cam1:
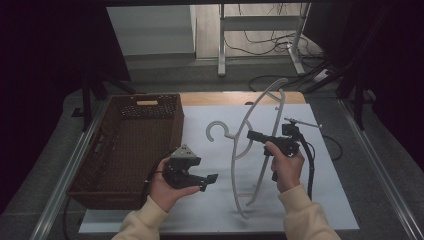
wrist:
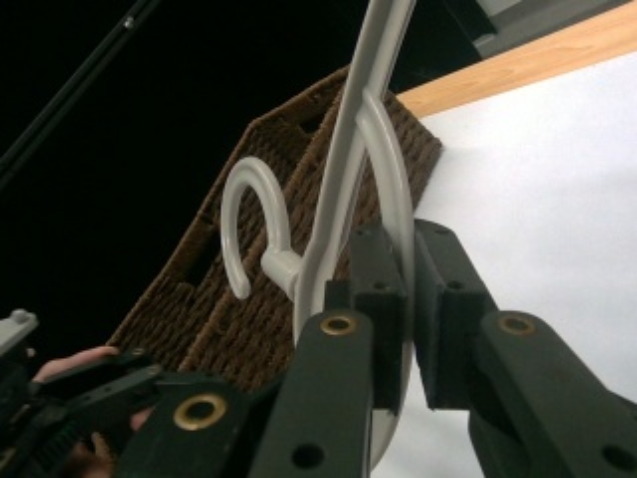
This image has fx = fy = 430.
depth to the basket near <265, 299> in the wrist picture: 0.338 m
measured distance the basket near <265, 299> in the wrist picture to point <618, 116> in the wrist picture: 0.289 m
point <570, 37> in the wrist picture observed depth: 0.399 m
